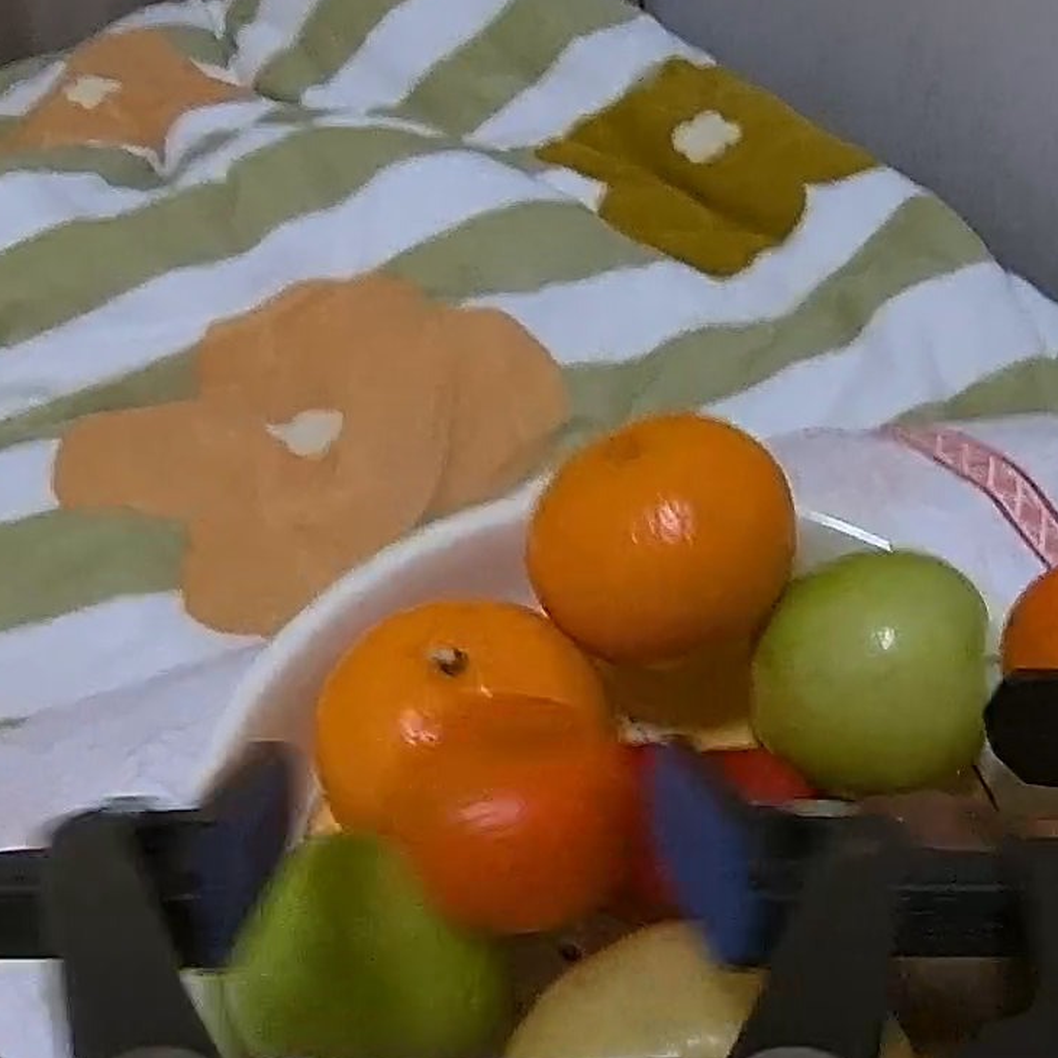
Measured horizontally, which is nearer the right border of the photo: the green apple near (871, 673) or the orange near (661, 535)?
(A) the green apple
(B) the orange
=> (A)
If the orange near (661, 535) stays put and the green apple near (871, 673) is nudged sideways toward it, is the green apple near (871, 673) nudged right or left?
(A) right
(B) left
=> (B)
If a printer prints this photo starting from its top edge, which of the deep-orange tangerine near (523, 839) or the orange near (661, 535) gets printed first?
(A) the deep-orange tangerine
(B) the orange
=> (B)
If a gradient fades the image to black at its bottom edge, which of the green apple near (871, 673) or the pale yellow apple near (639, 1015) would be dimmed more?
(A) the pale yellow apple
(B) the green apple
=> (A)
